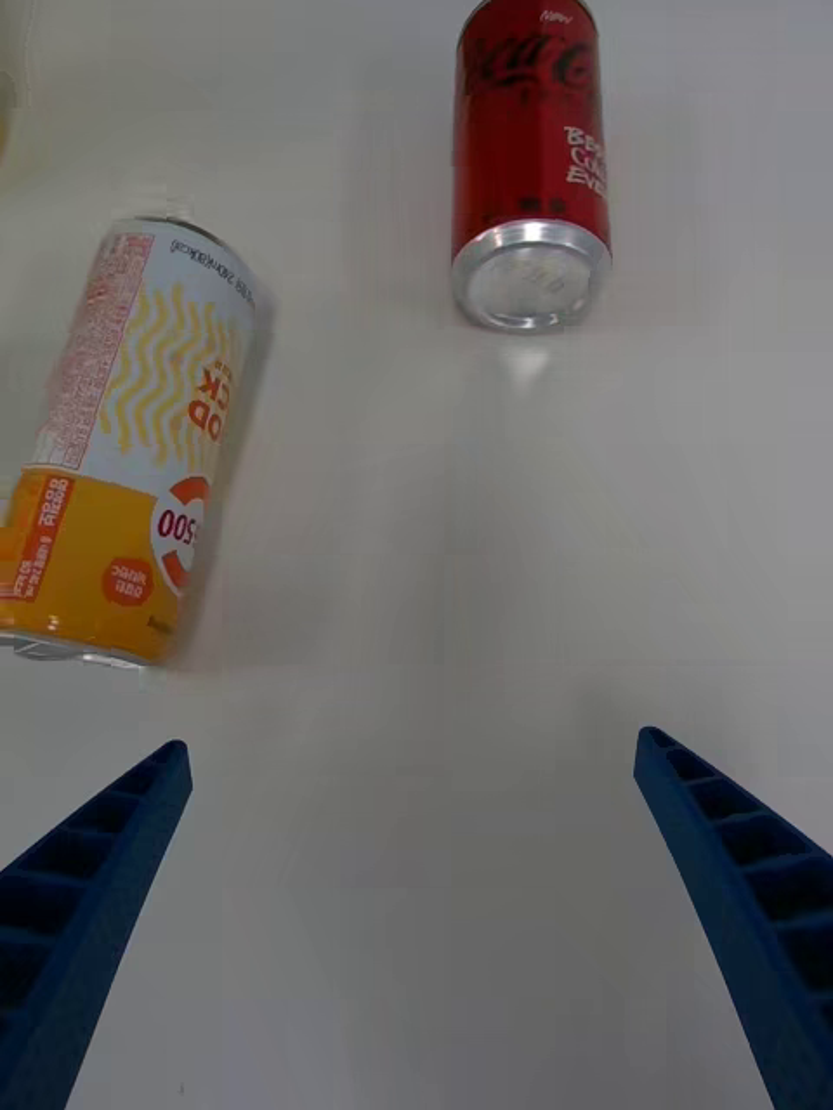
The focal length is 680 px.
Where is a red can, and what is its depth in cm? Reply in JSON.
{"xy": [530, 165], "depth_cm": 20.8}
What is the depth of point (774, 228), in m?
0.263
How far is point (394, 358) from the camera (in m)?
0.248
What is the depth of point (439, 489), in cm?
23.3
